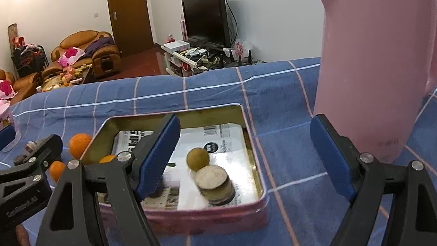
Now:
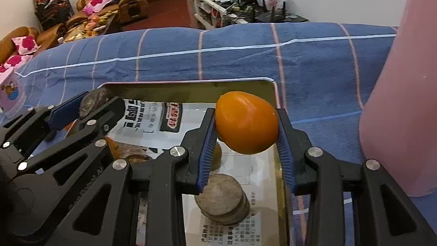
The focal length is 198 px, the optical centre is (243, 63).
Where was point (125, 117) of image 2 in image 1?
[129, 144]
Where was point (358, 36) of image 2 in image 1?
[302, 67]
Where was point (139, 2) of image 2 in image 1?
[112, 56]
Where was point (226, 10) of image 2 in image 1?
[196, 63]
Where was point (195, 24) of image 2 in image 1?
hidden
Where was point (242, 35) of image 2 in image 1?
[214, 78]
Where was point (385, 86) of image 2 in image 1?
[320, 95]
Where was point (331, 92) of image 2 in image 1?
[286, 111]
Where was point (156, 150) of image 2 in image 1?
hidden
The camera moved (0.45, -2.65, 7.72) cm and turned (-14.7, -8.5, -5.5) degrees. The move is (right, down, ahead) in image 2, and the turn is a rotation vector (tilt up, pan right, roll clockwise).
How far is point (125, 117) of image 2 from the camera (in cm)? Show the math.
In image 1: (129, 144)
Lens distortion: too large to triangulate
Depth ≈ 19.8 cm
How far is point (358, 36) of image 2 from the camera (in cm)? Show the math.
In image 1: (302, 67)
Lens distortion: too large to triangulate
Depth ≈ 21.2 cm
